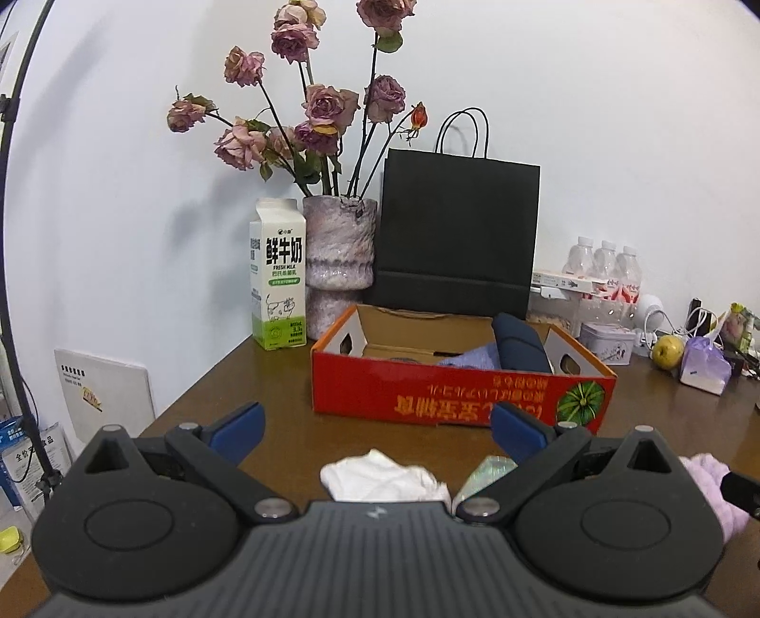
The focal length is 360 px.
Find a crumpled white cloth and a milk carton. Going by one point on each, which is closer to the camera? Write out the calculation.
Crumpled white cloth: at (380, 478), depth ≈ 25.1 cm
Milk carton: at (278, 281), depth ≈ 52.0 cm
Depths: 25.1 < 52.0
Answer: crumpled white cloth
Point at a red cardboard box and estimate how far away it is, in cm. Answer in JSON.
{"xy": [456, 395], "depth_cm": 33.9}
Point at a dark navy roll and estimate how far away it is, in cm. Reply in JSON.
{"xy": [518, 342], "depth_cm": 38.2}
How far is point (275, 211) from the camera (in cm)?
51.3
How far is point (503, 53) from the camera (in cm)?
54.9
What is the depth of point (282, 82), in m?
0.59
